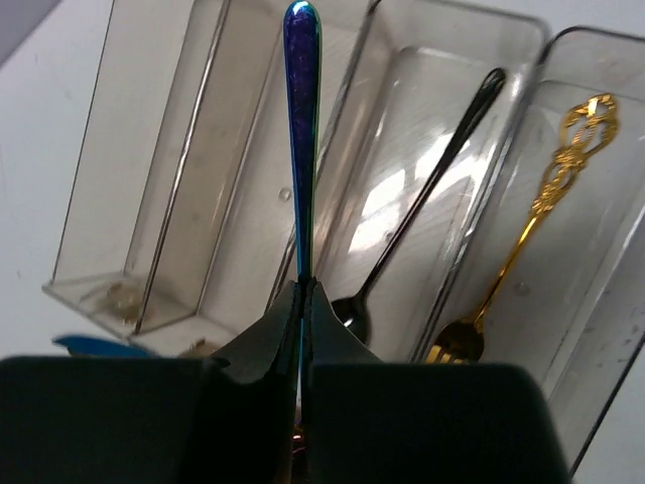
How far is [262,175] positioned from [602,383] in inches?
9.12

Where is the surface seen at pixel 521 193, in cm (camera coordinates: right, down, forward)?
(11.1, -3.1, 21.9)

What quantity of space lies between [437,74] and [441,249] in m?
0.10

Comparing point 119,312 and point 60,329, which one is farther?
point 60,329

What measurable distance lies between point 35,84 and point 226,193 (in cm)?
21.9

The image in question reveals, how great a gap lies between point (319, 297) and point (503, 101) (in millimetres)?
169

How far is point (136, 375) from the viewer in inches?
1.31

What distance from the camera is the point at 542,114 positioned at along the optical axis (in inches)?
8.36

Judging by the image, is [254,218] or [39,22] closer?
[254,218]

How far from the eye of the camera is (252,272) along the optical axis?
282mm

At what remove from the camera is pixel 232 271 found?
0.943ft

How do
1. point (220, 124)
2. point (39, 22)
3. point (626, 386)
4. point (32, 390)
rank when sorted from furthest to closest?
point (39, 22) → point (220, 124) → point (626, 386) → point (32, 390)

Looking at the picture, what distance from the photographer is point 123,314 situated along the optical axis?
10.21 inches

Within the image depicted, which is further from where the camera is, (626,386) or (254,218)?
(254,218)

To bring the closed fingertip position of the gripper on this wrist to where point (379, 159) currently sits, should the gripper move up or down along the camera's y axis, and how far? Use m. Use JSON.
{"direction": "up", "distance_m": 0.071}

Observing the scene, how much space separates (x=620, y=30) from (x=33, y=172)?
0.44 meters

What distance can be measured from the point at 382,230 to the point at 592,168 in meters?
0.12

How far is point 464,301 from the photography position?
9.18 inches

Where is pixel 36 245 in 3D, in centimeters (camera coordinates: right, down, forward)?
(-26.2, -0.2, 35.8)

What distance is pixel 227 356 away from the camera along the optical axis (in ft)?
0.26

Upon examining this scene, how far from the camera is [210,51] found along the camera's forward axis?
0.28m

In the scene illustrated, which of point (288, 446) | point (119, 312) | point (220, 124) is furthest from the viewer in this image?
point (220, 124)

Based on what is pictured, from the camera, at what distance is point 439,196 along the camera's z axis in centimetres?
23.4

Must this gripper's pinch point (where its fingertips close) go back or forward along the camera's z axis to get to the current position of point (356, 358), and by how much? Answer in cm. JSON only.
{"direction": "back", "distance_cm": 7.0}

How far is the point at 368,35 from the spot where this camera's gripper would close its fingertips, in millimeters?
124

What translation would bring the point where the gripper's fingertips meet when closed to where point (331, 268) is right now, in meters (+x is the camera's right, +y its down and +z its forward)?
(0.012, -0.003, 0.112)

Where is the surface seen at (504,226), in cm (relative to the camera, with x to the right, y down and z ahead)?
(10.3, -1.2, 22.3)
